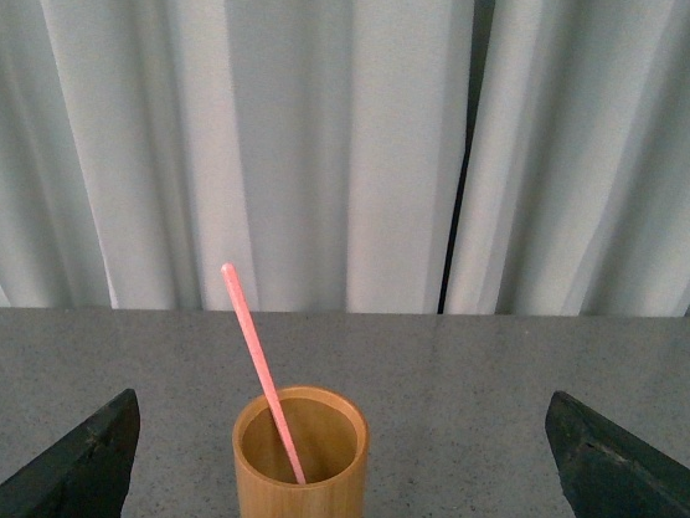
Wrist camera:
To reach the pink chopstick near (258,363), the hand has to go left.
The range from the camera to the pink chopstick near (258,363) is 0.310m.
